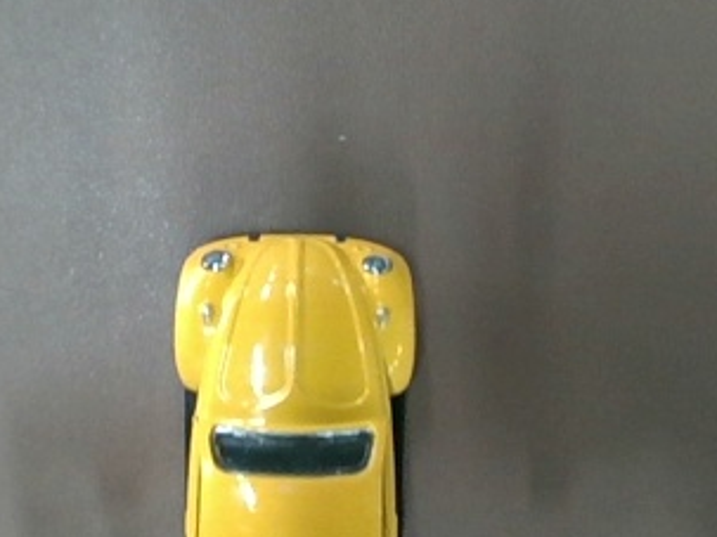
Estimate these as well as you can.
<question>How far is it from the point at (218,48) over to the point at (415,62)? Measure in m. Roughly is fine.</question>
<answer>Close to 0.04 m.</answer>
<question>What's the camera's distance to the point at (86,237)? Measure in m. Roughly is fine.</question>
<answer>About 0.19 m from the camera.</answer>
<question>Based on this photo, what's the distance between the point at (562,74) and the point at (88,296)? Measure in m. Roughly is fine.</question>
<answer>Close to 0.11 m.</answer>
